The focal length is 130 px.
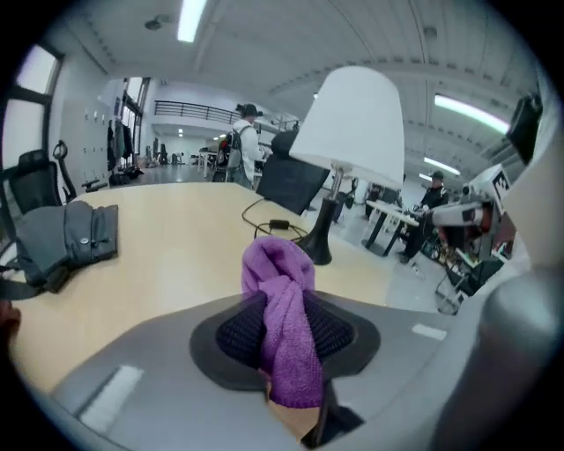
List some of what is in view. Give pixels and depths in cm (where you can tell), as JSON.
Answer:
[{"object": "purple cloth", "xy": [293, 352]}, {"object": "bench", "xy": [176, 255], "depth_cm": 20.1}, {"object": "white lamp", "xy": [352, 132], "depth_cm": 12.8}]

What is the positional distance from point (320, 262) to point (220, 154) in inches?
67.24

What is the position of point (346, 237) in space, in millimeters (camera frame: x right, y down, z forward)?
(1267, 250, 2414)

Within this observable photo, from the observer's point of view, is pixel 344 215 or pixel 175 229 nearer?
pixel 175 229

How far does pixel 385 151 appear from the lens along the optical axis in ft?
0.412

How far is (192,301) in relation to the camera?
141 millimetres

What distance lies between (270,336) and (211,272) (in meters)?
0.153

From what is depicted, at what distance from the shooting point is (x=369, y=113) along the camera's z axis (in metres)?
0.118

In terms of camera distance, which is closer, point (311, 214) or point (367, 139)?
point (367, 139)

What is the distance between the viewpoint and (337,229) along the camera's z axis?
8.792ft

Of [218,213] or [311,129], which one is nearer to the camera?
[311,129]

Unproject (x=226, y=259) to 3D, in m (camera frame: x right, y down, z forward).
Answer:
(-0.102, 0.064, 0.229)

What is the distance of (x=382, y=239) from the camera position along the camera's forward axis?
273.1cm

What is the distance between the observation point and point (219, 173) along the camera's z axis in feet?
4.769

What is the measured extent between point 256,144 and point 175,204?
122.0 cm

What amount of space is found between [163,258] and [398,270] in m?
2.649

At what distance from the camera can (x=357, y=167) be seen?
14.7 cm

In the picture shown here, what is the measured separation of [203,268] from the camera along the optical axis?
19.6 cm
